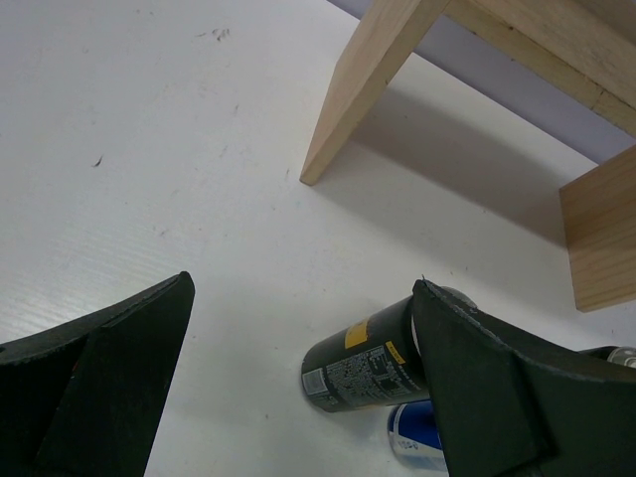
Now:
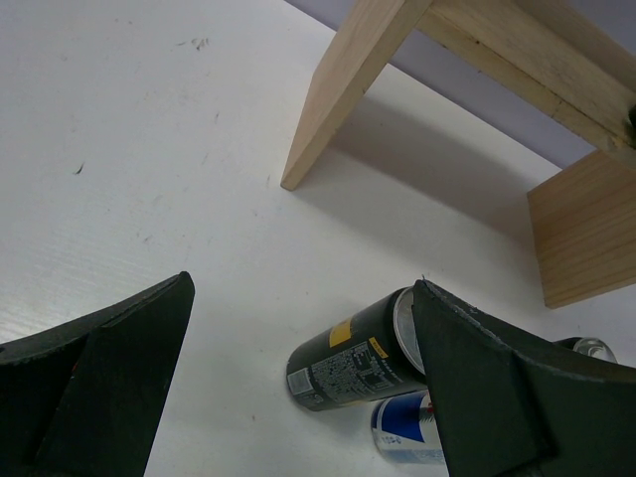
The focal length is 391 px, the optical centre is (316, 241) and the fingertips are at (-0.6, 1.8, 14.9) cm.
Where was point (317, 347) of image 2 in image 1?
[332, 347]
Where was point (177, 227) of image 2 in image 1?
[194, 220]
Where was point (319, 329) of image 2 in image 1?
[335, 328]
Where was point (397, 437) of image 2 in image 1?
[414, 443]
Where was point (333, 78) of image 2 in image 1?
[355, 67]
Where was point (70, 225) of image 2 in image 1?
[87, 217]
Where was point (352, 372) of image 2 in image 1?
[367, 376]
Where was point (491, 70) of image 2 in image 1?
[525, 58]
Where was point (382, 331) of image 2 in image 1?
[399, 335]
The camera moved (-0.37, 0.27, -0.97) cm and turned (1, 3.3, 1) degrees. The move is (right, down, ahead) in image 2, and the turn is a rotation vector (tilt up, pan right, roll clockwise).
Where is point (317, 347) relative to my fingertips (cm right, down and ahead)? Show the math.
Same point in image 1: (332, 347)
Lens distortion: small
Without the rotation = (332, 347) rotated by (-1, -3.3, -1) degrees = (311, 354)
Parallax in y = 354 − 347 = 7 px, too small to triangulate
Depth by eye ≈ 27.5 cm
Right of the camera = (x − centre x) × depth / focal length = (317 − 316) × 27.5 / 391 = 0.1 cm
Down from the camera = (y − centre y) × depth / focal length = (347 − 241) × 27.5 / 391 = 7.5 cm
From the fingertips = (right, down, depth) − fingertips = (0.1, 7.5, 27.5) − (-0.6, 1.8, 14.9) = (0.7, 5.7, 12.6) cm
Would closing now pinch that exact spot? no
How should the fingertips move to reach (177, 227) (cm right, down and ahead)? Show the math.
Same point in image 1: (194, 220)
Lens distortion: small
Without the rotation = (194, 220) rotated by (-1, -3.3, -1) degrees = (169, 229)
Parallax in x = 169 − 177 = -8 px, too small to triangulate
Depth by eye ≈ 33.3 cm
Right of the camera = (x − centre x) × depth / focal length = (177 − 316) × 33.3 / 391 = -11.8 cm
Down from the camera = (y − centre y) × depth / focal length = (227 − 241) × 33.3 / 391 = -1.2 cm
From the fingertips = (right, down, depth) − fingertips = (-11.8, -1.2, 33.3) − (-0.6, 1.8, 14.9) = (-11.2, -3.0, 18.4) cm
Would closing now pinch that exact spot? no
